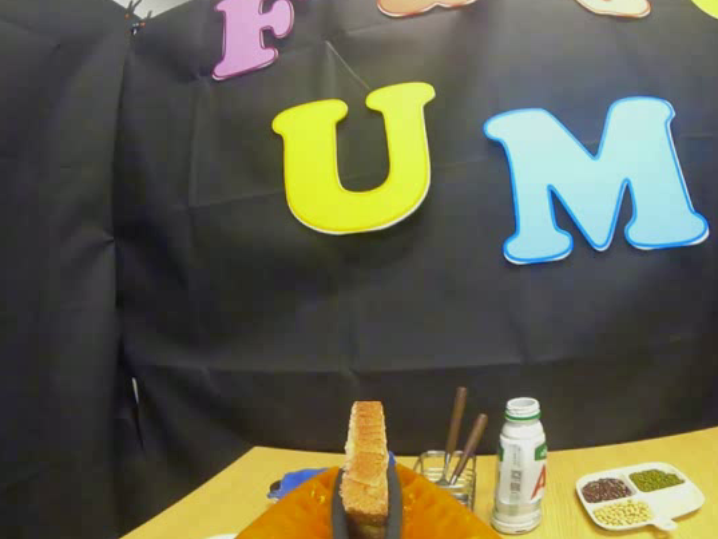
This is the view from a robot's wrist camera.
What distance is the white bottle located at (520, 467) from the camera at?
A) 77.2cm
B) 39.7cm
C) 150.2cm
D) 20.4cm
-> B
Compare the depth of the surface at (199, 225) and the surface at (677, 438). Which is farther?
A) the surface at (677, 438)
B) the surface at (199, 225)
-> B
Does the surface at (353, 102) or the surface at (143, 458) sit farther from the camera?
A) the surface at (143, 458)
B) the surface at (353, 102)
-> A
